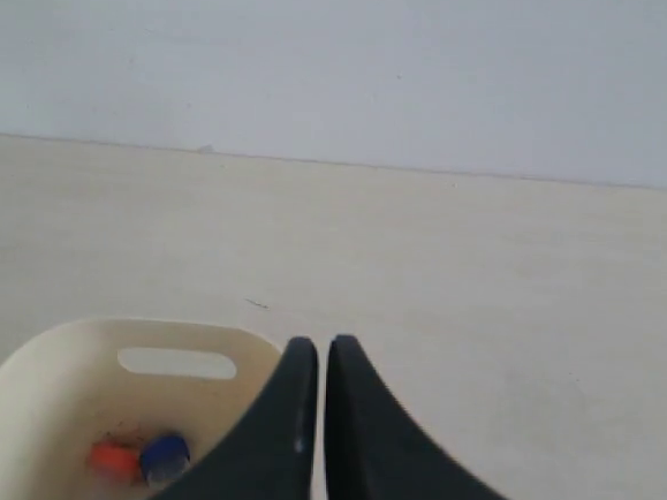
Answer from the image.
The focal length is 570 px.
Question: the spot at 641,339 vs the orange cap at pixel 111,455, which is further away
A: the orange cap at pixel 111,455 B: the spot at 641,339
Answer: B

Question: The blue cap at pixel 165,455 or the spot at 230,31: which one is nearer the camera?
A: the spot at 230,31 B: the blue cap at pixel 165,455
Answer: B

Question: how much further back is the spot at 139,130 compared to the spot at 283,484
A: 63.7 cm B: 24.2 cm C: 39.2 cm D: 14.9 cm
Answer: A

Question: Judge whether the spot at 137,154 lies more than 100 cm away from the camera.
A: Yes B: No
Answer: B

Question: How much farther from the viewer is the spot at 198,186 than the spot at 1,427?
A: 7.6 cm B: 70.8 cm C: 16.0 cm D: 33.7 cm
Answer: D

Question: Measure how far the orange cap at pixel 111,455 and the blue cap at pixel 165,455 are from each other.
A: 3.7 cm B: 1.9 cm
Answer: A

